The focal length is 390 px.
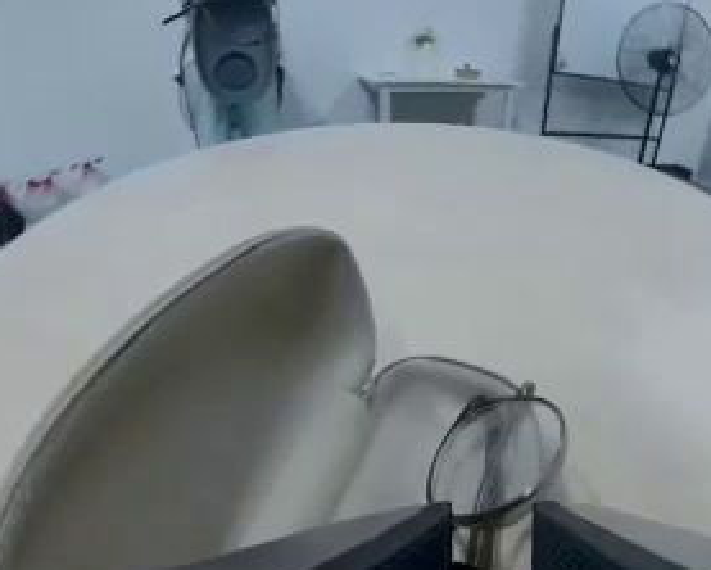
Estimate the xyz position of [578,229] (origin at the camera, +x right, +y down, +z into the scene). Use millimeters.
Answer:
(215, -59, 337)

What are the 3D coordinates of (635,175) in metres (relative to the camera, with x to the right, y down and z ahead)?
(0.395, -0.173, 0.459)

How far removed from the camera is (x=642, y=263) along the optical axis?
0.905ft

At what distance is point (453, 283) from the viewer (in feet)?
0.935

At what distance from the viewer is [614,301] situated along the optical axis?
24.1 cm

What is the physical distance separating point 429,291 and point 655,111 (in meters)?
3.205

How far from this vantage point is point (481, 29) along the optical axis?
7.467 feet

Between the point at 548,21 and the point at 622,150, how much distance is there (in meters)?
1.205

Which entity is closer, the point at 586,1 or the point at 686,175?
the point at 586,1

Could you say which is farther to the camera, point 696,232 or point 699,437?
point 696,232

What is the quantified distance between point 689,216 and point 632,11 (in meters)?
2.885

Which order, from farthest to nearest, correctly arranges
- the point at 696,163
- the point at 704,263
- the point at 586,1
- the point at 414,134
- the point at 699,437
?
the point at 696,163, the point at 586,1, the point at 414,134, the point at 704,263, the point at 699,437

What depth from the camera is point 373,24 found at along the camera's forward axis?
2.229 metres

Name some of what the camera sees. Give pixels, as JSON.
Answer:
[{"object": "open case", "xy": [157, 432]}, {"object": "thin wire glasses", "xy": [499, 453]}]

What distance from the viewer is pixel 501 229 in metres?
0.352

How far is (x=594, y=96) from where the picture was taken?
2385 millimetres

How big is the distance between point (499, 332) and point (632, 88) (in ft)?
10.002

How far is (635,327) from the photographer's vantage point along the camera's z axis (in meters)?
0.214
